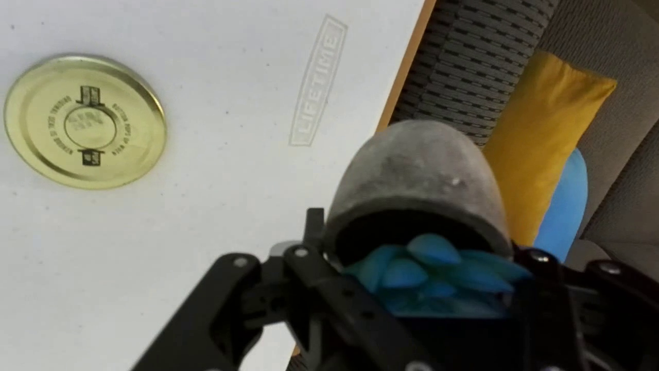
### the flowerpot at (417, 165) further than 9 inches from cam
Reply YES or NO.
NO

### the gold lid at (85, 122) further than 16 inches from cam
Reply YES or NO.
NO

### the sofa at (475, 67) further than 9.3 inches from cam
Reply YES or NO.
YES

### the spot at pixel (248, 129) further than 5 inches from cam
Reply YES or NO.
YES

### the desk at (221, 206) further than 6 inches from cam
Reply YES or NO.
YES

